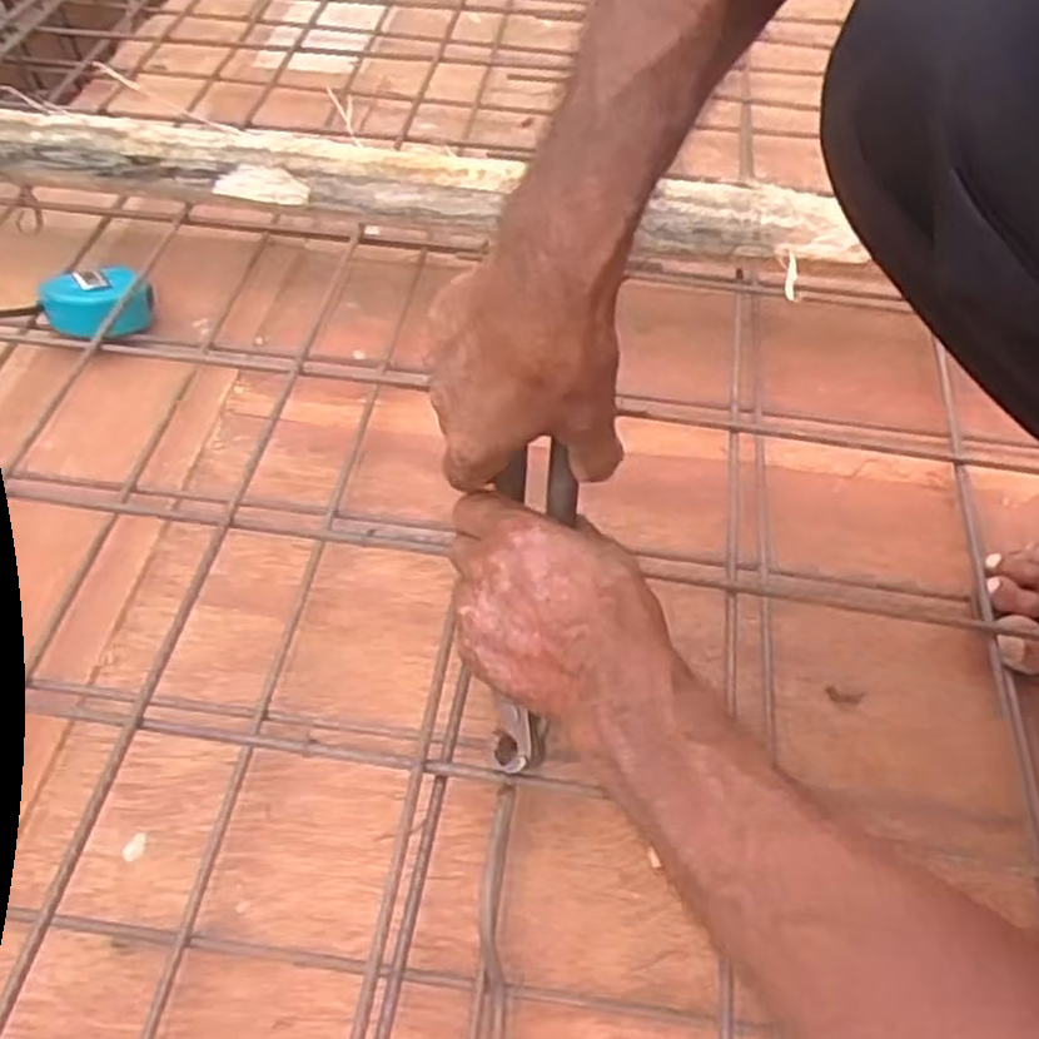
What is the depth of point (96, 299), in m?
0.69
